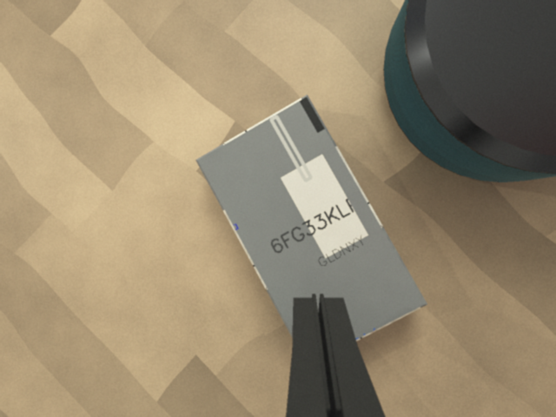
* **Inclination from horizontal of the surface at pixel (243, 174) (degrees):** 0
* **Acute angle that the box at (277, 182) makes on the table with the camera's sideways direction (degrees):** 61
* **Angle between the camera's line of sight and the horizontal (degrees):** 85
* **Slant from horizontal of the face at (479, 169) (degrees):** 90
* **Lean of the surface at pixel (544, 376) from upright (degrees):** 90
